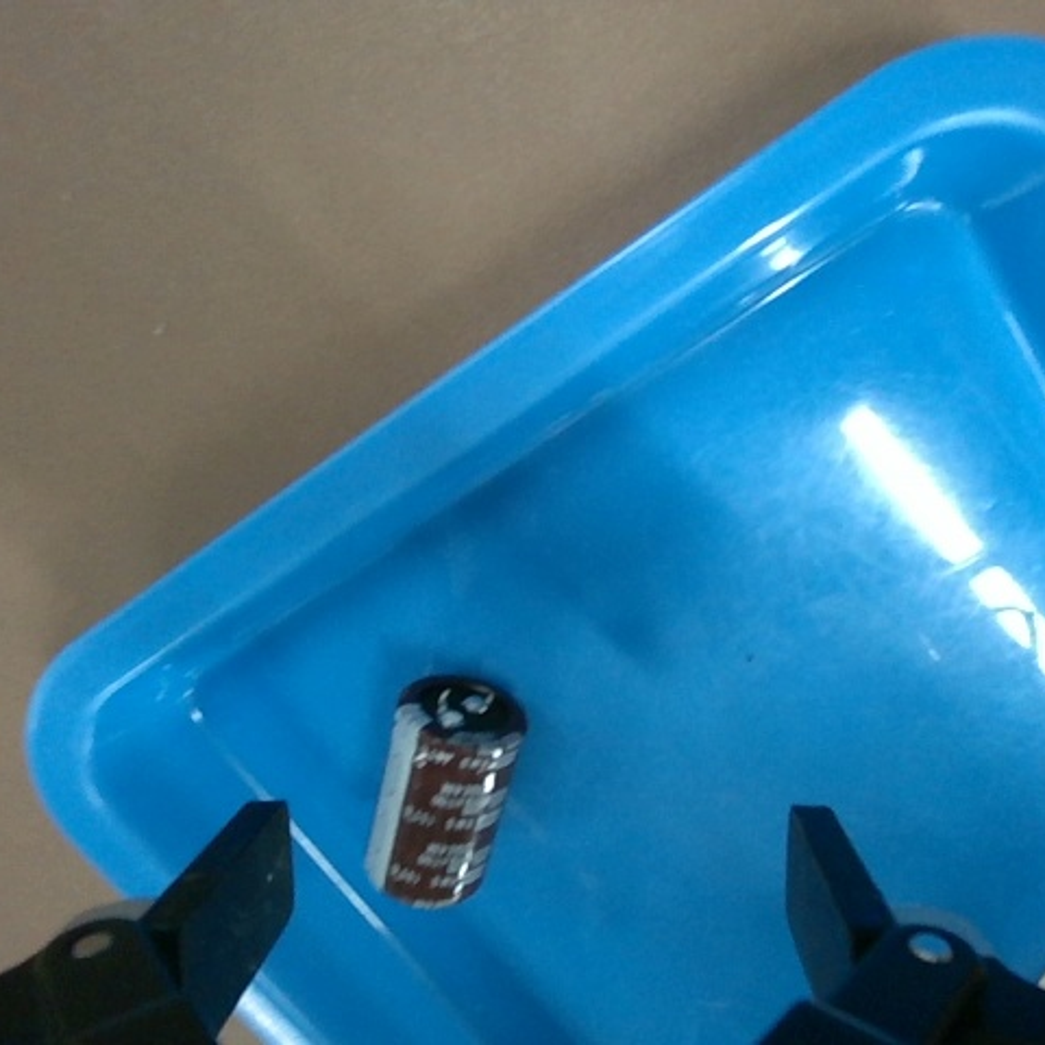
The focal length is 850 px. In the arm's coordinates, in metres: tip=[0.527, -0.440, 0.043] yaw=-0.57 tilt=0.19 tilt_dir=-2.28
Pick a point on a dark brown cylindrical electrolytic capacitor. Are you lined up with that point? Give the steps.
Dark brown cylindrical electrolytic capacitor: at (458, 728)
Spot straight below the gripper: (556, 728)
Error right in the image ~ -0.020 m
Error up in the image ~ 0.012 m
Image right, in the arm's axes = (cos(yaw), sin(yaw)) = (cos(-0.57), sin(-0.57)) = (0.842, -0.540)
Image up, in the arm's axes = (-sin(yaw), cos(yaw)) = (0.540, 0.842)
Move = error right * image right + error up * image up = -0.020 * (0.842, -0.540) + 0.012 * (0.540, 0.842) = (-0.010, 0.021) m
Target = tip + move = (0.527, -0.440) + (-0.010, 0.021) = (0.517, -0.419) m
Distance to move = sqrt((-0.010)**2 + 0.021**2) = 0.023 m
Lined up (within 0.02 m)? 0.023 >= 0.02, so no
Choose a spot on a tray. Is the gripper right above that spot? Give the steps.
Tray: at (863, 501)
Spot straight below the gripper: (556, 728)
Error right in the image ~ 0.071 m
Error up in the image ~ 0.058 m
Image right, in the arm's axes = (cos(yaw), sin(yaw)) = (cos(-0.57), sin(-0.57)) = (0.842, -0.540)
Image up, in the arm's axes = (-sin(yaw), cos(yaw)) = (0.540, 0.842)
Move = error right * image right + error up * image up = 0.071 * (0.842, -0.540) + 0.058 * (0.540, 0.842) = (0.091, 0.010) m
Target = tip + move = (0.527, -0.440) + (0.091, 0.010) = (0.618, -0.430) m
Distance to move = sqrt(0.091**2 + 0.010**2) = 0.092 m
Lined up (within 0.02 m)? 0.092 >= 0.02, so no
